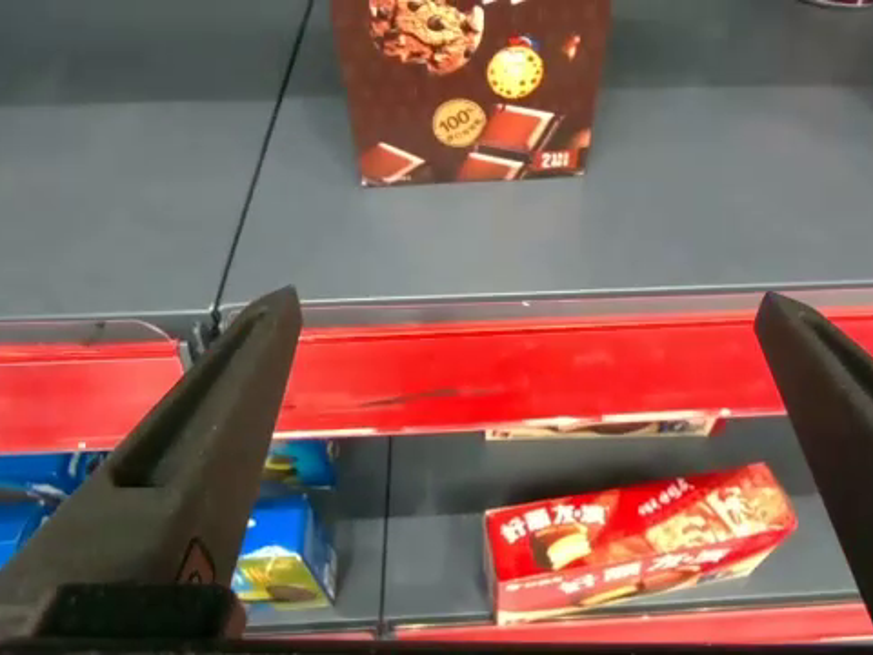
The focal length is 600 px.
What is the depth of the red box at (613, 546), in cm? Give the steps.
Real size ≈ 23.0 cm
Opposite edges: (489, 568), (794, 515)
Size in pixels = √((794 - 489)² + (568 - 515)²) = 310 px
Depth = focal length · real size / size in pixels = 600 · 23.0 / 310 = 44.5 cm
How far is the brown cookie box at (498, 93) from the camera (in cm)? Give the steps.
Real size ≈ 8.7 cm
Opposite edges: (348, 93), (597, 93)
Size in pixels = 597 - 348 = 249 px
Depth = focal length · real size / size in pixels = 600 · 8.7 / 249 = 21.0 cm
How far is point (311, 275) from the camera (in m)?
0.204
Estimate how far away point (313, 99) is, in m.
0.274
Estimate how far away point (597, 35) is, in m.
0.194
